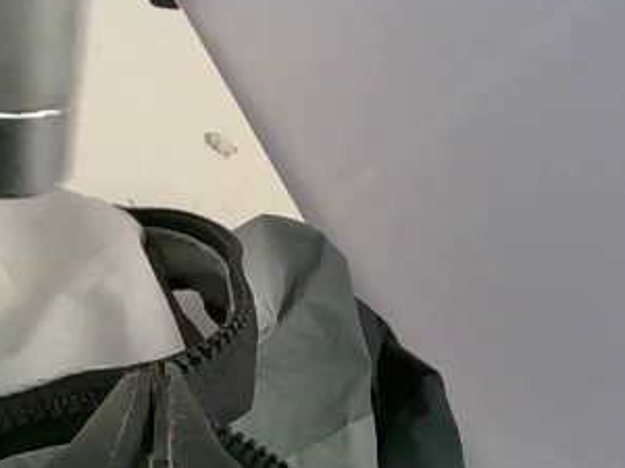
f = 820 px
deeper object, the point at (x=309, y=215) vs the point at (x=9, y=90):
the point at (x=309, y=215)
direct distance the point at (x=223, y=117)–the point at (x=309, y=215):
11 cm
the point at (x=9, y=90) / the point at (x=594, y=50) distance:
52 cm
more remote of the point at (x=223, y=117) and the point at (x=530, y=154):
the point at (x=223, y=117)
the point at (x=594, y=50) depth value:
55 cm
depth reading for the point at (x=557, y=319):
58 cm
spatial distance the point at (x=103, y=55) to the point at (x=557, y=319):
39 cm
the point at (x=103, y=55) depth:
64 cm
